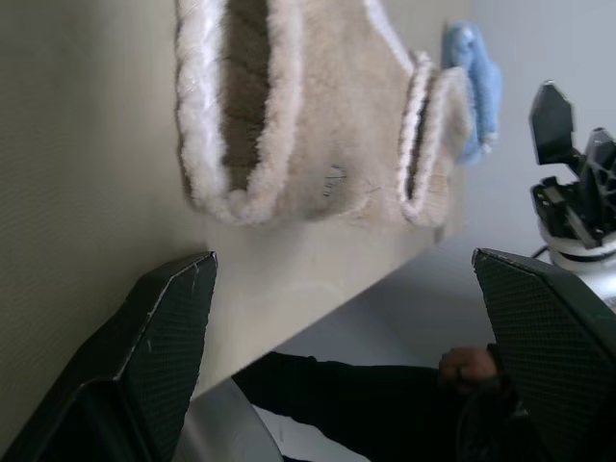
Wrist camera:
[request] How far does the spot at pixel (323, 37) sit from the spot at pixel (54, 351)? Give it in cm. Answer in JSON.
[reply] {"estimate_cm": 9.9}
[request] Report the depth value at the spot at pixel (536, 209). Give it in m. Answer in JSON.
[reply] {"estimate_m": 0.291}
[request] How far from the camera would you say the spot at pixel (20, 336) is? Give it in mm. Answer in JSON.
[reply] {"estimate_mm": 66}
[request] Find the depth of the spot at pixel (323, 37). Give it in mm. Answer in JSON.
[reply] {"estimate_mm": 106}
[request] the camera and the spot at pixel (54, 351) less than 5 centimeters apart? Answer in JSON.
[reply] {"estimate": false}
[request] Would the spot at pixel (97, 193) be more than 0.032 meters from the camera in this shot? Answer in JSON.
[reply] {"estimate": true}
